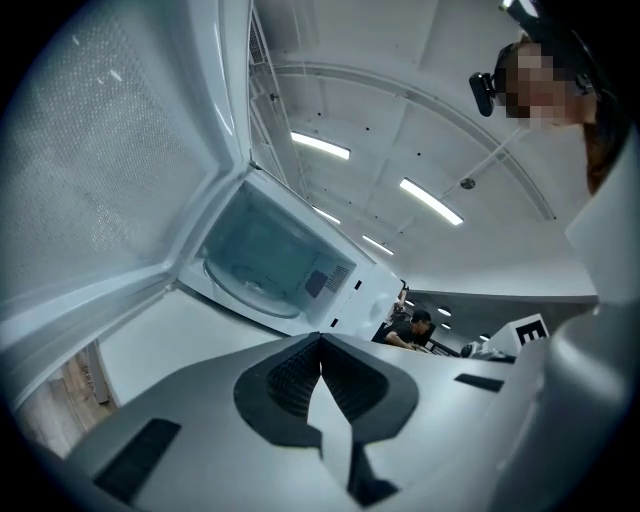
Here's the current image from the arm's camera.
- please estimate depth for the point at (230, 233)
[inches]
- Approximately 16.2 inches.
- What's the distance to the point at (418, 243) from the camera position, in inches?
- Its depth is about 163.3 inches.
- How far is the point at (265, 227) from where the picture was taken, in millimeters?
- 459 millimeters, roughly.
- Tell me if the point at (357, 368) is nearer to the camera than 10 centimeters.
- Yes
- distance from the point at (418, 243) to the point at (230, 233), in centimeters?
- They're about 494.7 centimeters apart.
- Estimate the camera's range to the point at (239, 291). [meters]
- 0.263 meters, roughly.
